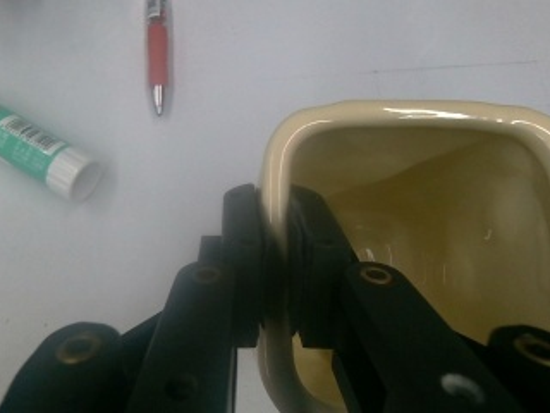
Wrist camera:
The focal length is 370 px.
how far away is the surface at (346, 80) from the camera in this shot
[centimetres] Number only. 22.7
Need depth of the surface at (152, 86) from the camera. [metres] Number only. 0.206
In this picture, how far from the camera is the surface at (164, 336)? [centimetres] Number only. 5.6
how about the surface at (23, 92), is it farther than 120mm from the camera yep
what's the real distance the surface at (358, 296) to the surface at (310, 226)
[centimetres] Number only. 2.2
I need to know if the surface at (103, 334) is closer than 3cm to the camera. nope
